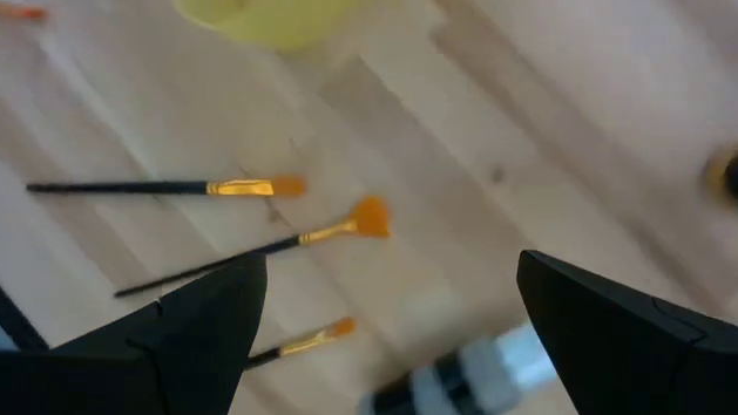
(1) For my depth test, please say which of the surface at (476, 400) and the surface at (471, 318) is the farther object.
Solution: The surface at (471, 318).
(2) Report the depth value at the surface at (272, 144). No need to be exact.
Solution: 21 cm.
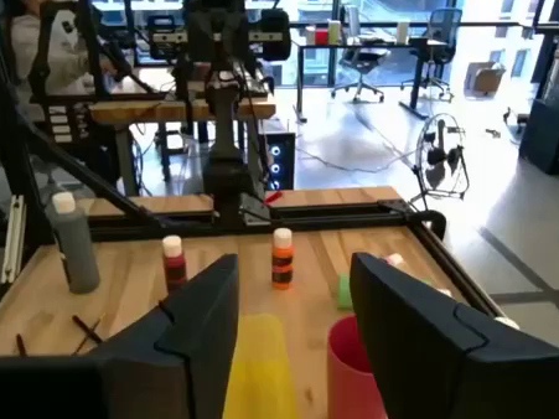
(3) For my depth test, please say which of the surface at (13, 30) and the surface at (481, 196) is the farther object.
Solution: The surface at (481, 196).
(4) Report the depth value at the surface at (523, 149). No need to be exact.
Solution: 338 cm.
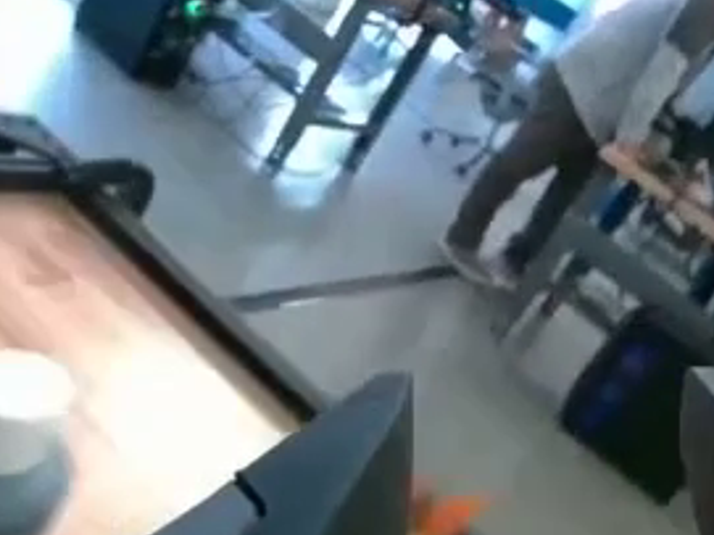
(5) For my depth test, please say which of the surface at (230, 114) and the surface at (617, 325) is the farther object.
Solution: The surface at (230, 114).
(6) Report the depth value at the surface at (127, 32). No need to be exact.
Solution: 350 cm.
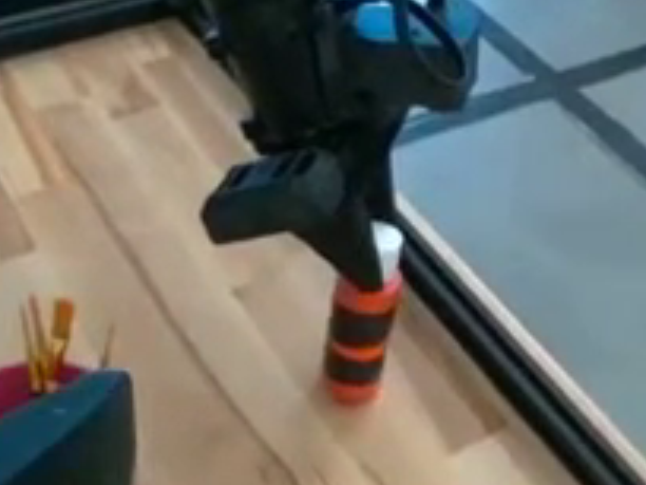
(7) For my depth test, please say which of the surface at (397, 470) and the surface at (242, 182) is the farther object.
Solution: The surface at (397, 470).
(8) Report the depth value at the surface at (191, 435). No need to be exact.
Solution: 55 cm.
